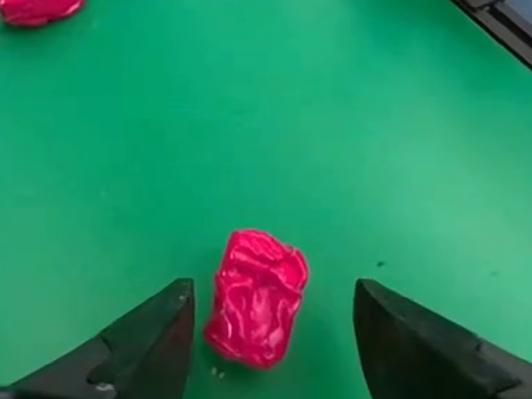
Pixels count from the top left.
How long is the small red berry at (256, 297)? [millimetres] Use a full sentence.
The object referred to as the small red berry at (256, 297) is roughly 30 mm long.
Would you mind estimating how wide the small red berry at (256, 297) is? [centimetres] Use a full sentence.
To fit around the small red berry at (256, 297), the fingers should spread 2.0 cm.
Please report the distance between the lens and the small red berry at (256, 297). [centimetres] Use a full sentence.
Seen from the camera, the small red berry at (256, 297) lies at a depth of 10.5 cm.
